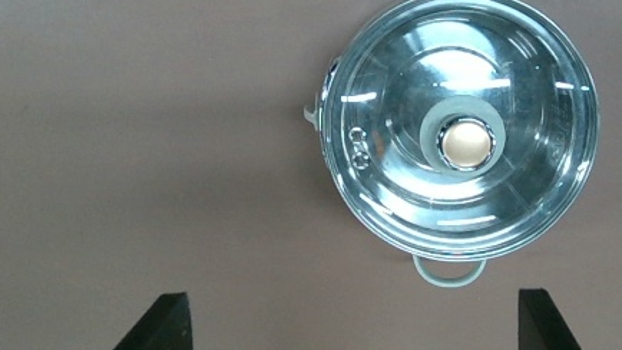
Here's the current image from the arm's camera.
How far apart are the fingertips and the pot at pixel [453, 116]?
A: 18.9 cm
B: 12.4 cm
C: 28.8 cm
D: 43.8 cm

C

